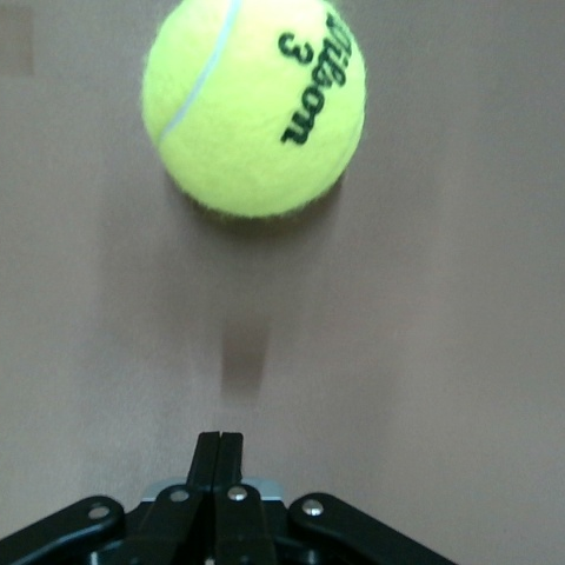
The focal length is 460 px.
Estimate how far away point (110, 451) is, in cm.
18.7
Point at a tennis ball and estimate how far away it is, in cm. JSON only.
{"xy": [254, 87], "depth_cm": 11.3}
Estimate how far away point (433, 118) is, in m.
0.18
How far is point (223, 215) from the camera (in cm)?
17.7
